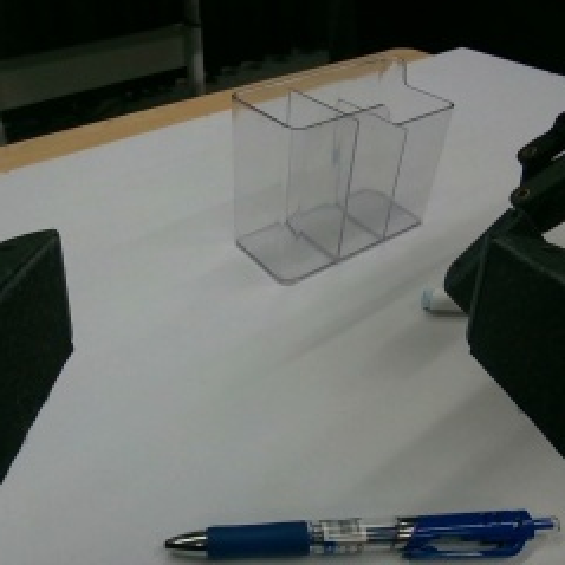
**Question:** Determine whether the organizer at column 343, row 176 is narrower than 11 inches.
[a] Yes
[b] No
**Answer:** [a] Yes

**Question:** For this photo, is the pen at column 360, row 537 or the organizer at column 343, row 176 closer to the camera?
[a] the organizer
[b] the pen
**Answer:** [b] the pen

